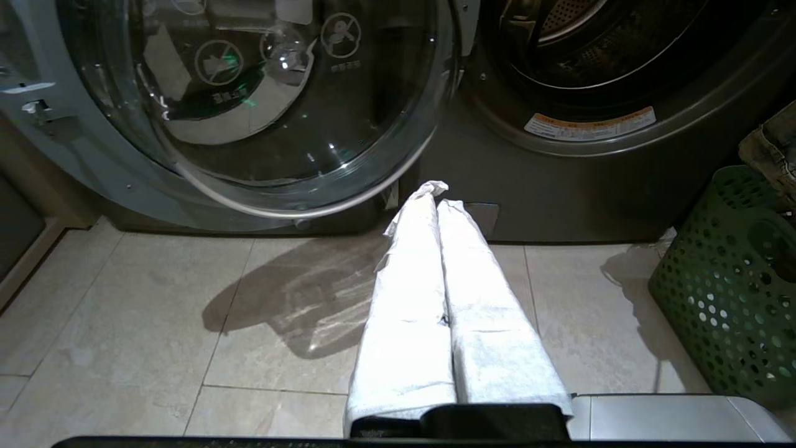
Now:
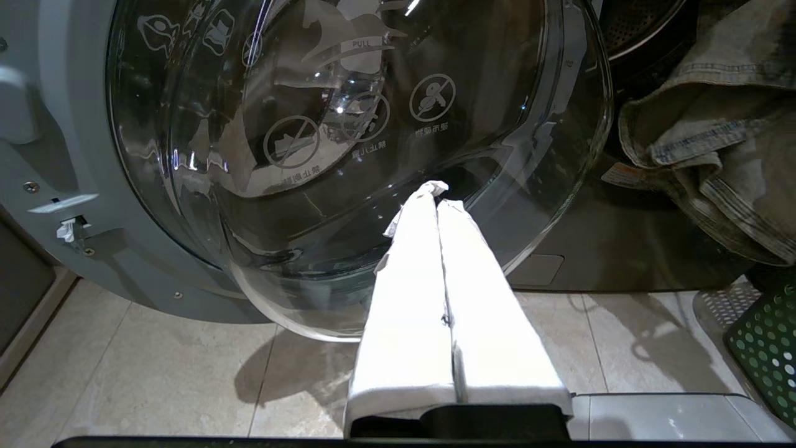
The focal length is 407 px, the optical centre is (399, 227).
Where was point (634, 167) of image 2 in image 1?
[551, 117]
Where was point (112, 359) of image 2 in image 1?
[94, 296]
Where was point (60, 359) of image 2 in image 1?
[48, 295]
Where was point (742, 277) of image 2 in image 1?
[672, 231]
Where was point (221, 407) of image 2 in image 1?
[189, 335]
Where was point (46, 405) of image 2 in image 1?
[35, 332]
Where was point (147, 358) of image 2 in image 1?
[126, 295]
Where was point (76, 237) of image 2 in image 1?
[39, 116]
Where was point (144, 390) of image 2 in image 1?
[122, 321]
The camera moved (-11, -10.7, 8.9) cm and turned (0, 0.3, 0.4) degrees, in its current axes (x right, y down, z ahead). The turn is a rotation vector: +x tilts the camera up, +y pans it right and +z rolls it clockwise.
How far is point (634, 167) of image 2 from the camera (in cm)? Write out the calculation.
Match in image 1: (551, 117)
Lens distortion: small
Corrected for the turn = (551, 117) rotated by (0, -0.3, -0.4) degrees = (548, 116)
Disparity in x = 548 - 634 = -86 px
Pixels from centre = 548 - 399 = 149 px
Depth = (focal length * move right - pixels from centre * move ahead) / disparity = (407 * (-11) - 149 * 8.9) / (-86) = (-4477 - 1326.1) / (-86) = -5803.1 / (-86) = 67.5 cm
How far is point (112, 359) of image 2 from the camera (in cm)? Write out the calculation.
Match in image 1: (94, 296)
Lens distortion: small
Corrected for the turn = (94, 296) rotated by (0, -0.3, -0.4) degrees = (91, 298)
Disparity in y = 298 - 359 = -61 px
Pixels from centre = 298 - 227 = 71 px
Depth = (focal length * move down - pixels from centre * move ahead) / disparity = (407 * (-10.7) - 71 * 8.9) / (-61) = (-4354.9 - 631.9) / (-61) = -4986.8 / (-61) = 81.8 cm
